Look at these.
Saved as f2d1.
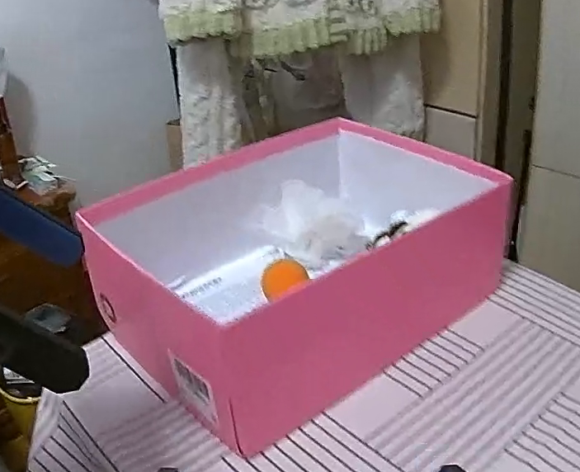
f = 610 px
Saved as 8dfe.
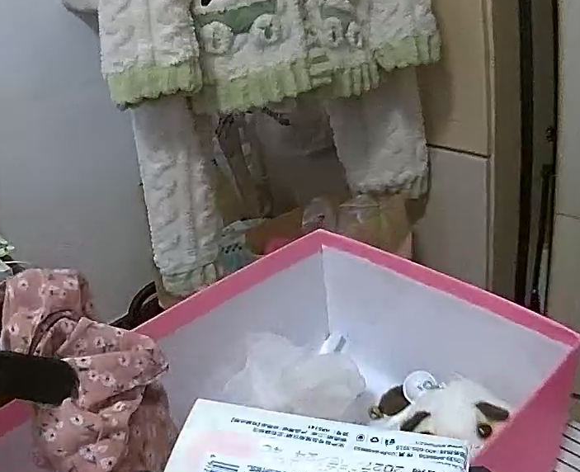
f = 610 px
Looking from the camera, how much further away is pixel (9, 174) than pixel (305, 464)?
118.6 centimetres.
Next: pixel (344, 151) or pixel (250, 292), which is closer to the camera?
Pixel (250, 292).
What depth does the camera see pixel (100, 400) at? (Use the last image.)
24.3 centimetres.
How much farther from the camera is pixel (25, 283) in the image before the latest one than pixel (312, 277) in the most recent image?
74.7 centimetres.
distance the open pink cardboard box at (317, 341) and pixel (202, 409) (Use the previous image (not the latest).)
8.8 centimetres.
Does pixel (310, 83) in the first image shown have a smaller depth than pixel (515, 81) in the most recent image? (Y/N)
N.
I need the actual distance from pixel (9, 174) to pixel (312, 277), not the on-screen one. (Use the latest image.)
111.3 centimetres.
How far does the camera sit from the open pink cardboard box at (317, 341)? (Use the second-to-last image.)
37.7 centimetres.
